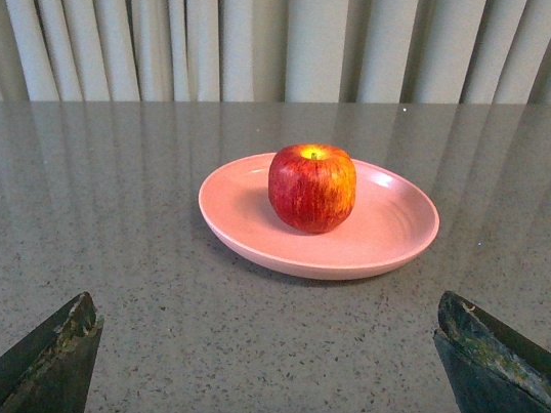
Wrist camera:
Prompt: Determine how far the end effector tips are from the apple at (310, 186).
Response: About 8.1 inches straight-line.

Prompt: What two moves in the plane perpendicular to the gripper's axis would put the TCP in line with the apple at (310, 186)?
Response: Move 2.2 inches right and 2.5 inches down.

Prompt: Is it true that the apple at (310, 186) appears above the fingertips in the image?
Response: Yes.

